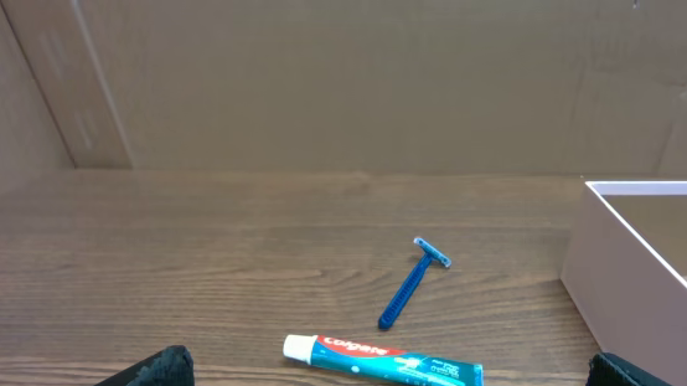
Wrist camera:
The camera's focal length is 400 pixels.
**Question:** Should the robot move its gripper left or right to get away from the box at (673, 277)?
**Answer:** left

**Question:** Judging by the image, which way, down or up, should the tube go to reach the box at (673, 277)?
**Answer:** up

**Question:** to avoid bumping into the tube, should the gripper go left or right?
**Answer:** left

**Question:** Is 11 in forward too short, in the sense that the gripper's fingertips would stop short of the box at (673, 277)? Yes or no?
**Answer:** no

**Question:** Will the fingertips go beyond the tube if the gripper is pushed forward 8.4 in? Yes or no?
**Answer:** yes

